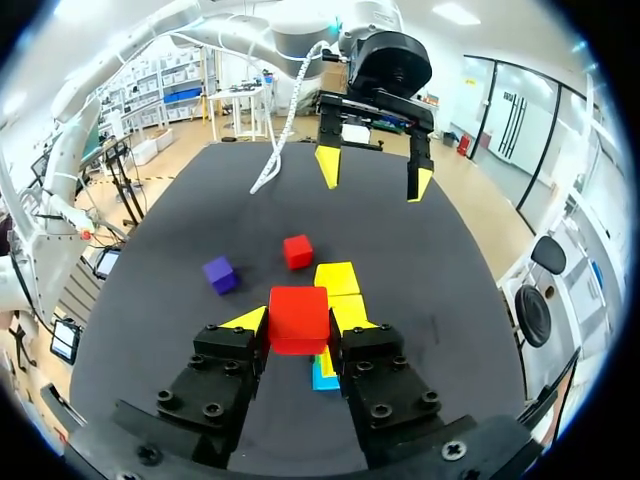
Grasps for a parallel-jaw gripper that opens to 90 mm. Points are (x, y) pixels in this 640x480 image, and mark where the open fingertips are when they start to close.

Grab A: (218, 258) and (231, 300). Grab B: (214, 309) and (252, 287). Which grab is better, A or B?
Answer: A

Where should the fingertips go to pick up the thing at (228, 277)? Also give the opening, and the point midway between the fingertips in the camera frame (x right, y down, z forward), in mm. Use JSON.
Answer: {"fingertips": [[204, 288], [240, 270]], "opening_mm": 53, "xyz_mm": [-106, 58, 248]}

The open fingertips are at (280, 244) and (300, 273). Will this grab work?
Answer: Yes

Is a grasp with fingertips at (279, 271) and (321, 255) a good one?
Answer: Yes

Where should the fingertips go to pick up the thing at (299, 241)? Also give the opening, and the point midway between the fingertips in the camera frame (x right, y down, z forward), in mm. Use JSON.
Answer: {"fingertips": [[278, 260], [315, 251]], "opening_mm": 52, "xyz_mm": [-13, 30, 284]}

